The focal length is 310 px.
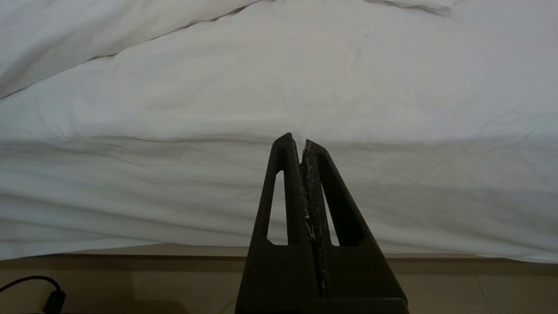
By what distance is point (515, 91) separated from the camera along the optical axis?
1.092 ft

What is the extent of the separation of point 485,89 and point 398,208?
0.16 metres

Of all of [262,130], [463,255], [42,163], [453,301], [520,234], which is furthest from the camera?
[453,301]

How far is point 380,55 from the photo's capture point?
0.36 m

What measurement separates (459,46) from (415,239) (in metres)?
0.25

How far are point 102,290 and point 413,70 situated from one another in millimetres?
797

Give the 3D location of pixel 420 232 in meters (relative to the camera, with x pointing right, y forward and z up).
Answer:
(0.190, 0.420, -0.102)

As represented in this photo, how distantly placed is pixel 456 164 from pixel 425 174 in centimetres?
3.3

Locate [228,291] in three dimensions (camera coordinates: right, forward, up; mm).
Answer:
(-117, 728, -315)

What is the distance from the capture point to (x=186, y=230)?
0.43 meters

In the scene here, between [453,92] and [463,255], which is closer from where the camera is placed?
[453,92]

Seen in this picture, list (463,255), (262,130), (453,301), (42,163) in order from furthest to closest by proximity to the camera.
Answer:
1. (453,301)
2. (463,255)
3. (42,163)
4. (262,130)

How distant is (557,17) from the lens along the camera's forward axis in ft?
1.38

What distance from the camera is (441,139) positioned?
1.066 feet

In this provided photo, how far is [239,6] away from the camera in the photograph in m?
0.42

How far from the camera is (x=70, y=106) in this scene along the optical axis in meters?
0.33

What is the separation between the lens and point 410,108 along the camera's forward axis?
330mm

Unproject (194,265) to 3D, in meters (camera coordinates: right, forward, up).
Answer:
(-0.208, 0.767, -0.267)

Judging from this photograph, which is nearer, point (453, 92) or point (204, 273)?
point (453, 92)

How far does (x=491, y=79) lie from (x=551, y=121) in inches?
2.78

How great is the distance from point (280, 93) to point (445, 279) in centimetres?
64.0

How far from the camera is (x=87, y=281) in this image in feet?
2.46
